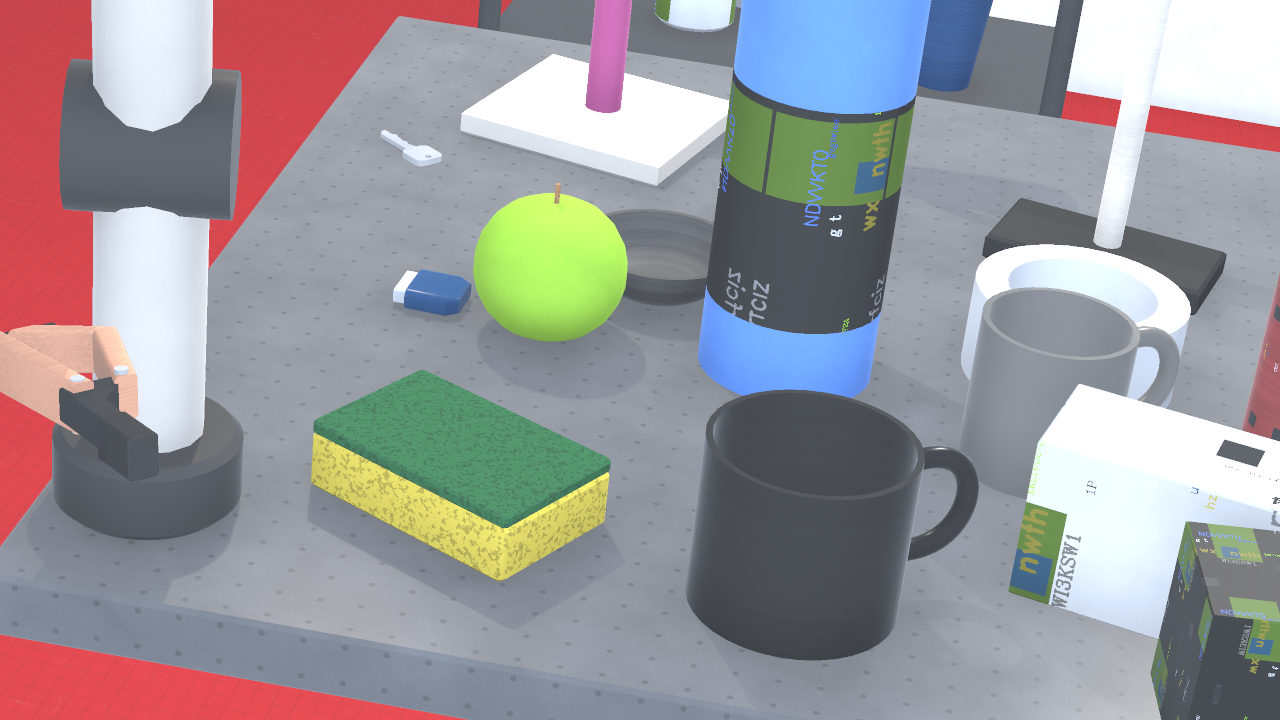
Input: How far away from the viewer does the sponge @ (460, 473) sit?
Output: The range from the camera to the sponge @ (460, 473) is 1.11 meters.
Input: Can you tell how far the spot at pixel (604, 459) is from the camera?
Output: In camera coordinates, the spot at pixel (604, 459) has a depth of 1.13 meters.
Input: Is the mug @ (1043, 380) or is the bowl @ (664, 255) the farther one from the camera?
Output: Between the mug @ (1043, 380) and the bowl @ (664, 255), the more distant from the lens is the bowl.
Input: Tell me the distance between the camera and the key @ (412, 151).
Output: Seen from the camera, the key @ (412, 151) lies at a depth of 1.48 meters.
Input: I need the actual distance from the sponge @ (460, 473) to the bowl @ (664, 255), not the on-screen one.
Output: The sponge @ (460, 473) and the bowl @ (664, 255) sit about 0.31 meters from each other.
Input: For this image, determine the depth of the spot at pixel (453, 162).
Output: The spot at pixel (453, 162) sits 1.48 meters from the camera.
Input: i need the depth for the spot at pixel (775, 198)
Output: In this image, the depth of the spot at pixel (775, 198) is roughly 1.22 meters.
Input: Depth-wise, the spot at pixel (199, 601) or the spot at pixel (532, 225): which comes first?
Output: Checking the spot at pixel (199, 601) against the spot at pixel (532, 225), the one with less depth is the spot at pixel (199, 601).
